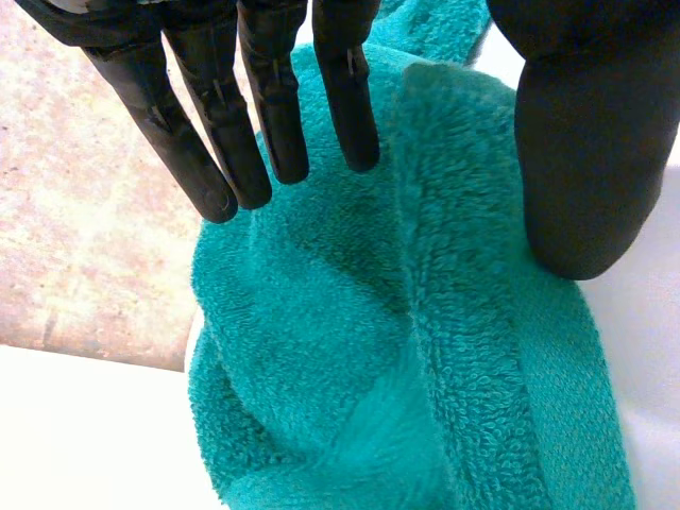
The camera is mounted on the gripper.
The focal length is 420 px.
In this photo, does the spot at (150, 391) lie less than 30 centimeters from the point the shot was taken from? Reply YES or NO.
NO
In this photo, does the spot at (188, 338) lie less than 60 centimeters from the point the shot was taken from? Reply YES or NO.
YES
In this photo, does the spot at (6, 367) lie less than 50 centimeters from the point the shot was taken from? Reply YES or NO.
YES
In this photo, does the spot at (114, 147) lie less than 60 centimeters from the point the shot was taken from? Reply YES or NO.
YES
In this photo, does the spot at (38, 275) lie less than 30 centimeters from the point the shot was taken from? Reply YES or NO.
NO
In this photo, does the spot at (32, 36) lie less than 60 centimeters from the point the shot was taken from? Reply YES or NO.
YES
